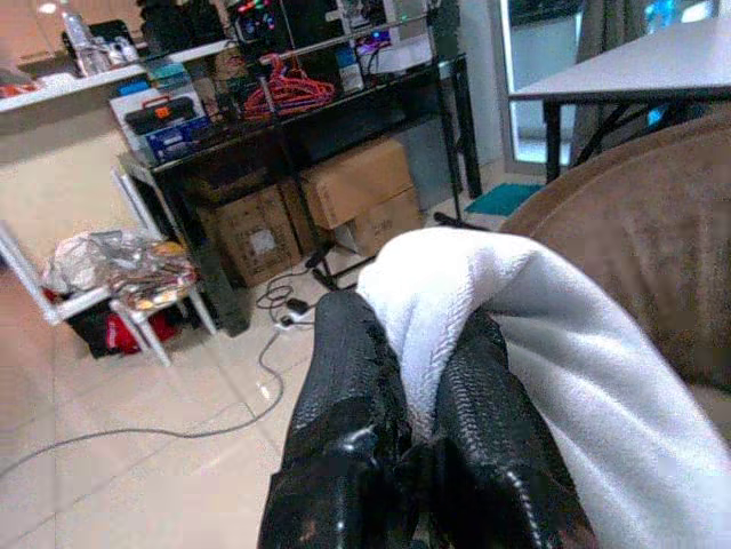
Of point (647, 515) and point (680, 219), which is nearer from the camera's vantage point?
point (647, 515)

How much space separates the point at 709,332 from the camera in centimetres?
61.6

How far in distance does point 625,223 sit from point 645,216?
0.026 m

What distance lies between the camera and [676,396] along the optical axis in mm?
91

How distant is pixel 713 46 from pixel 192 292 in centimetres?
166.8

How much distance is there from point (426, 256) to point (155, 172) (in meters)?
1.599

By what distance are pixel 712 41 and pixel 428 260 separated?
3.979 feet

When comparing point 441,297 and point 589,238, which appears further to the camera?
point 589,238

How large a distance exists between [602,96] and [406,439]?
3.148ft

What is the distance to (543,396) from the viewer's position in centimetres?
9.9

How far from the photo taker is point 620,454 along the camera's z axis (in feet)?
0.295

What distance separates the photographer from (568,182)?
68.9 centimetres

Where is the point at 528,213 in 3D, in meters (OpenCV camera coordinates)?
(0.245, -0.086, 0.704)

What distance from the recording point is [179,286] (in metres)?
1.643

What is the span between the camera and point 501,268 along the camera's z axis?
0.083 metres

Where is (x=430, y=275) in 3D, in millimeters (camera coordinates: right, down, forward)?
(10, 1, 76)

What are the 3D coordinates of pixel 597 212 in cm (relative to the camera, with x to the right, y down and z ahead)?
(32.2, -8.1, 64.5)

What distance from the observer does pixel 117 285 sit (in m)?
1.612

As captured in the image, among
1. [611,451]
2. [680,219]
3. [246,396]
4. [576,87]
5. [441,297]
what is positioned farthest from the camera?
[246,396]

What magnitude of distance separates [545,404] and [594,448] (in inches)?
0.48

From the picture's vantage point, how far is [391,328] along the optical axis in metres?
0.076

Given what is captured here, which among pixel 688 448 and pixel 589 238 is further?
pixel 589 238

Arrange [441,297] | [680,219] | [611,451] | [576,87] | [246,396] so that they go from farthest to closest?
1. [246,396]
2. [576,87]
3. [680,219]
4. [611,451]
5. [441,297]
